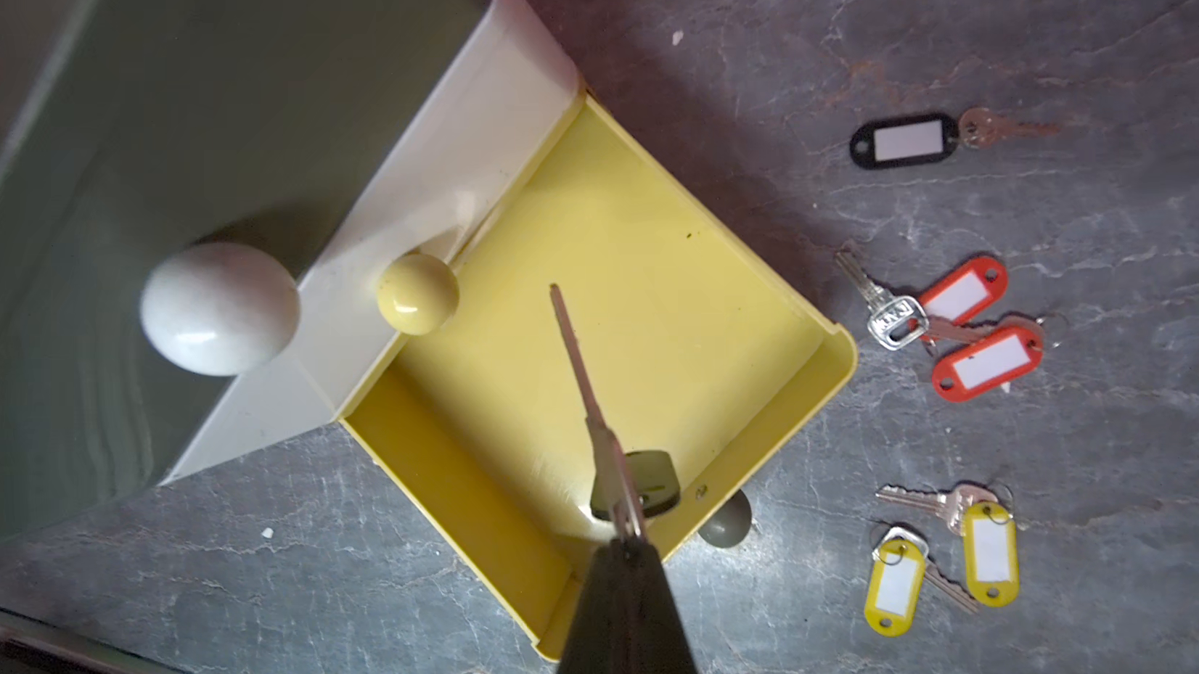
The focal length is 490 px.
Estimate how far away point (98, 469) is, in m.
0.13
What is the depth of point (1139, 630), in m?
0.23
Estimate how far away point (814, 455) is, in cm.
25.8
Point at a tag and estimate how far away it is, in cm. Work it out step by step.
Location: (987, 529)
Edge pixels: (987, 502), (994, 607)
Span in the image = √((994 − 987)² + (607 − 502)²) = 105 px
Physical span ≈ 5.0 cm
Distance from the camera = focal length × physical span / span in the image = 490 × 5.0 / 105 = 23.3 cm
